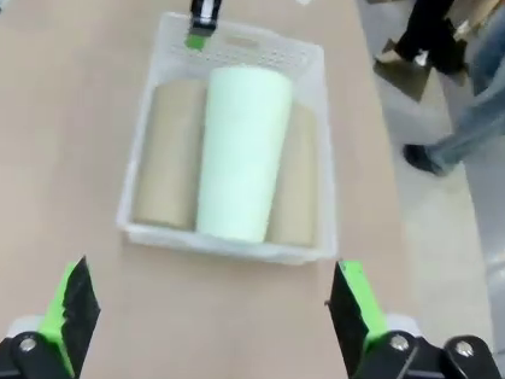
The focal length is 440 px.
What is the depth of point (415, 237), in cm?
150.2
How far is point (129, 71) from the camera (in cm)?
57.3
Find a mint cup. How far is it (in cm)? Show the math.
Position in the image: (250, 98)
Edge pixels: (233, 240), (253, 68)
Span in the image = √((253 − 233)² + (240 − 68)²) = 173 px
Physical span ≈ 15.2 cm
Distance from the camera = focal length × physical span / span in the image = 440 × 15.2 / 173 = 38.7 cm
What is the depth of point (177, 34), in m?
0.541
